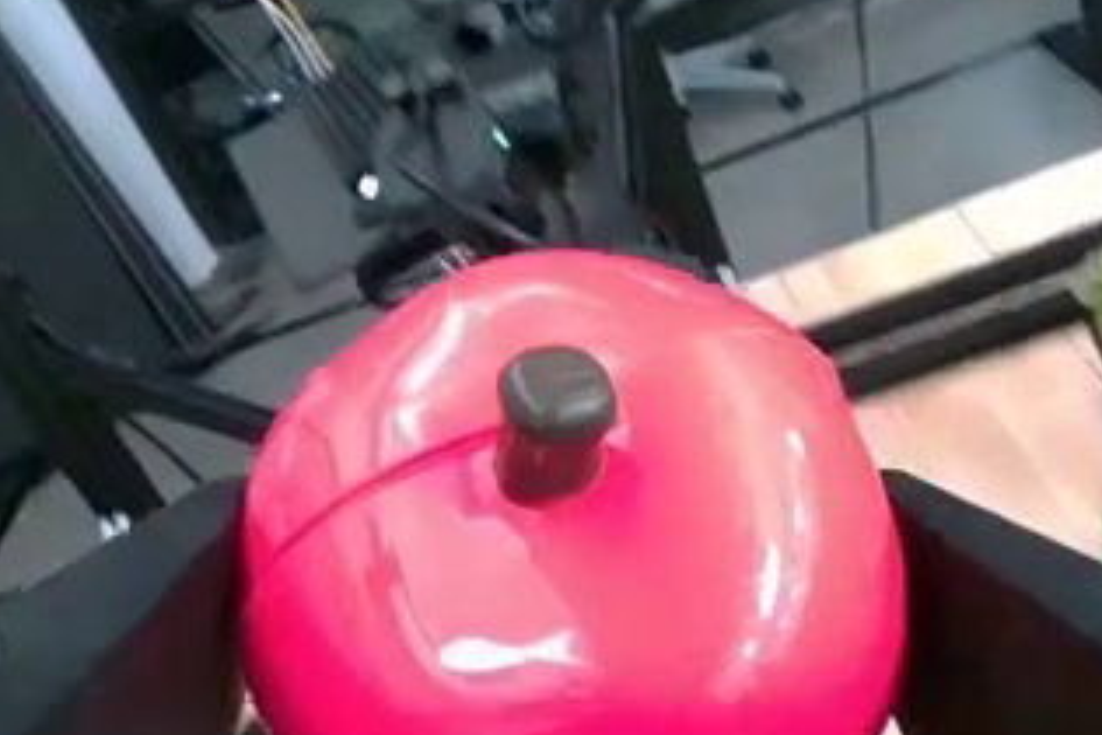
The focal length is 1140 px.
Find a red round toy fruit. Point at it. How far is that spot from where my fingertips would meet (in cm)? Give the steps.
Where the fingertips would meet: at (570, 524), depth ≈ 10.9 cm
Red round toy fruit: at (575, 624), depth ≈ 8.0 cm
Ahead = object depth − fingertip depth = 8.0 − 10.9 = -2.9 cm
Right of the fingertips ≈ -0.2 cm
Down from the fingertips ≈ 0.2 cm
Total distance = √(ahead² + right² + down²) = √((-2.9)² + (-0.2)² + 0.2²) = 2.9 cm
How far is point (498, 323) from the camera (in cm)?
9.4
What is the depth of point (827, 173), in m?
2.941
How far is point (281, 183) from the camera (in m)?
1.433
